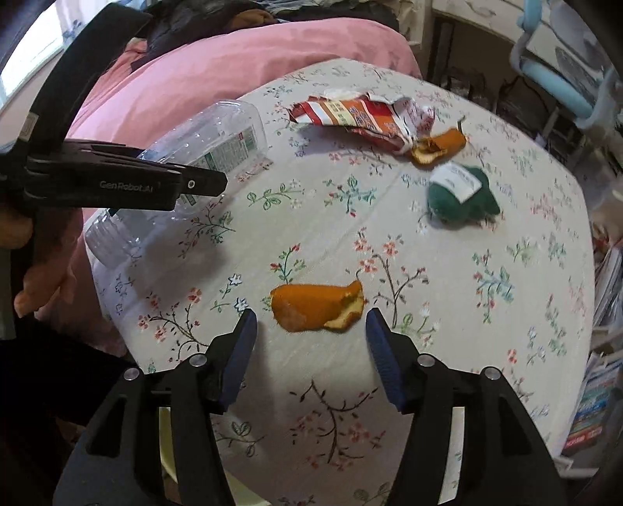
distance from camera to the green crumpled pack at (459,194)?
~14.0 centimetres
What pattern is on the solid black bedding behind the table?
The bedding is pink, not black
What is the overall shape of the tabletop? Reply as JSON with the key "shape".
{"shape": "round"}
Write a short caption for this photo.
Gripper above a cluttered floral table
Guess the length of the orange peel at (317,306).
~4.9 centimetres
Now find how far the green crumpled pack at (459,194) is from the orange peel at (317,306).
~12.3 centimetres
